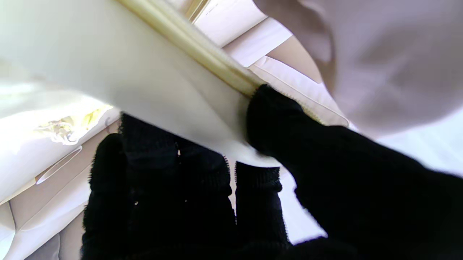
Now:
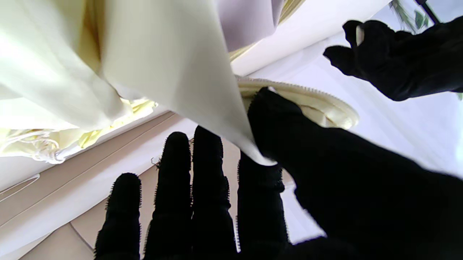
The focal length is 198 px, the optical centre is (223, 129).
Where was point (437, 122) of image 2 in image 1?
out of view
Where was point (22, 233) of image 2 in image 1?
[78, 195]
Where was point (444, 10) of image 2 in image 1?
out of view
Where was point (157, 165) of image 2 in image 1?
hidden
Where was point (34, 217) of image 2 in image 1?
[85, 182]
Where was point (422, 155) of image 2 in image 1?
out of view
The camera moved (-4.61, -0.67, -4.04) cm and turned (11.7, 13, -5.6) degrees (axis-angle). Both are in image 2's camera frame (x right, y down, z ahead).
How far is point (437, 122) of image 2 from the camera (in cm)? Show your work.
In image 1: out of view, so can't triangulate
Depth by eye ~ 57.9 cm
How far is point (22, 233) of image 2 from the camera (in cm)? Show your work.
In image 1: (78, 195)
Lens distortion: too large to triangulate
Depth by eye ~ 33.1 cm
